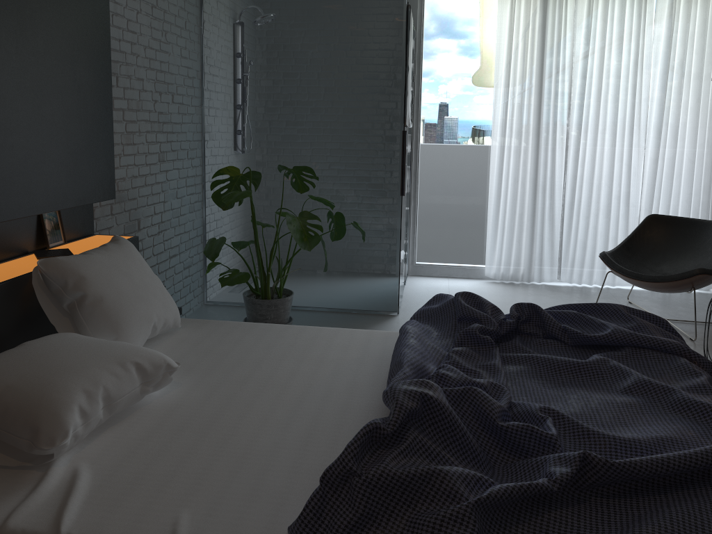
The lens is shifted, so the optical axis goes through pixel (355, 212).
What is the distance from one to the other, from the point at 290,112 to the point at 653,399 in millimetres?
3033

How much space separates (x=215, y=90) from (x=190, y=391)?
107 inches

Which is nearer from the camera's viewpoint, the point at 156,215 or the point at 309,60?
the point at 156,215

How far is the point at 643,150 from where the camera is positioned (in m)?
4.97

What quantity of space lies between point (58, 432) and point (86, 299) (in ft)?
2.17

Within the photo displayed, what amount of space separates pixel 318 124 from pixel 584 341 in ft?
8.38

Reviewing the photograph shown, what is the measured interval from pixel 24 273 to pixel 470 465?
1.56m

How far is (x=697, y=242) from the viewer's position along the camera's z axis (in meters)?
4.36

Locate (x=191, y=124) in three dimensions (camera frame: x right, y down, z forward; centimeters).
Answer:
(-109, -58, 409)

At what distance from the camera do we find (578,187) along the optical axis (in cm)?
509

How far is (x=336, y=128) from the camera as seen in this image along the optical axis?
4.15 m

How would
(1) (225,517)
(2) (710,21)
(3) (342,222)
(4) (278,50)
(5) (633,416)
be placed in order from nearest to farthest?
(1) (225,517) → (5) (633,416) → (3) (342,222) → (4) (278,50) → (2) (710,21)

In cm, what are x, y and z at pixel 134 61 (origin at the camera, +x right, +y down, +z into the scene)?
(-119, -81, 330)

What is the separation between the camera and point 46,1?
89.0 inches

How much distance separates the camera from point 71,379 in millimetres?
1620

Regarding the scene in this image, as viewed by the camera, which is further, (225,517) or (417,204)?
(417,204)

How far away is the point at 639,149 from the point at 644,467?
4.17 meters

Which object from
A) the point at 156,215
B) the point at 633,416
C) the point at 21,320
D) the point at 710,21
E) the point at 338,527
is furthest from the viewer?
the point at 710,21

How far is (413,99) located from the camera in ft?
17.1

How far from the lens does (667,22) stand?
484cm

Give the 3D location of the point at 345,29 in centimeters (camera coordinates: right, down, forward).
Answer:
(-7, -121, 406)

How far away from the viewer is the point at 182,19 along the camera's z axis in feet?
12.8
